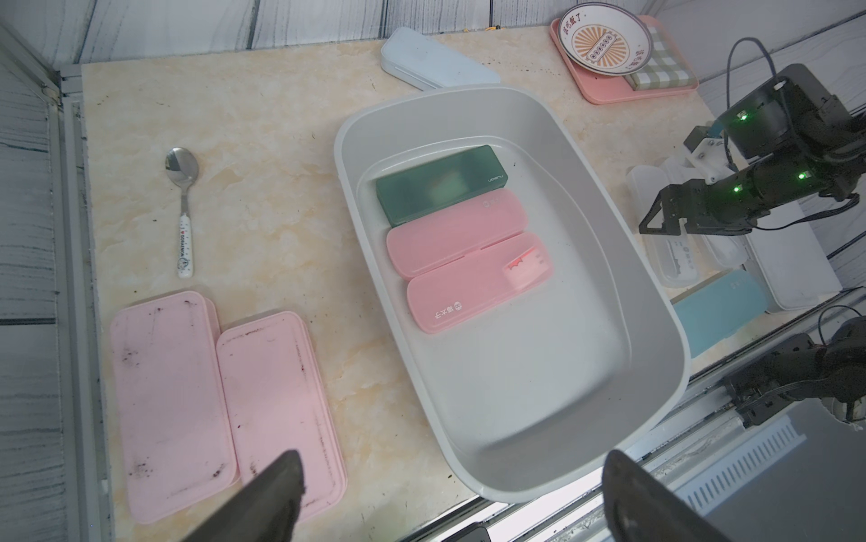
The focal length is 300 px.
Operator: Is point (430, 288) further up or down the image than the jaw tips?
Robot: Point (430, 288) is further up in the image.
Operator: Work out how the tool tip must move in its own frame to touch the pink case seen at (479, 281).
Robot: You'd move 1.9 inches right, 3.5 inches down and 11.9 inches forward.
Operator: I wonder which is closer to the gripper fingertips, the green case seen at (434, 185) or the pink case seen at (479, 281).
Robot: The pink case is the nearer one.
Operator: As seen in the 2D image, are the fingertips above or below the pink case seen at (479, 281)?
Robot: The fingertips appear below the pink case seen at (479, 281) in the 2D image.
